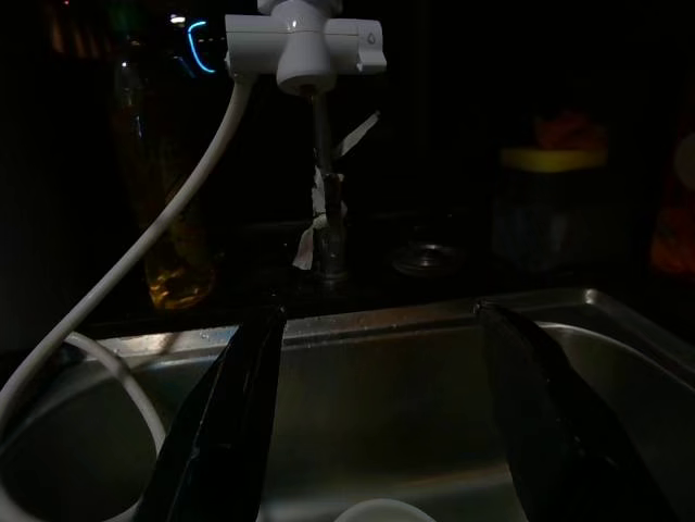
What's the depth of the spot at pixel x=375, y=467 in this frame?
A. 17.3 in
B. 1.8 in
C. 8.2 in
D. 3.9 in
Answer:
A. 17.3 in
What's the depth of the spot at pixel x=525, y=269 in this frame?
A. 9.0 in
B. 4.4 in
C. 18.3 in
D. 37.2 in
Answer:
C. 18.3 in
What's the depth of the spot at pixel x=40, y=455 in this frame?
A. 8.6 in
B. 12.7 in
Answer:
B. 12.7 in
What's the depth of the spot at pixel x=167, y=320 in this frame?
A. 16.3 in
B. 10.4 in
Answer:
A. 16.3 in
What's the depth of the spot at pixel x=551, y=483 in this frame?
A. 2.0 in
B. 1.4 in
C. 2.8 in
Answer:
C. 2.8 in
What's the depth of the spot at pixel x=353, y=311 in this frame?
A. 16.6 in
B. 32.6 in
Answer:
A. 16.6 in
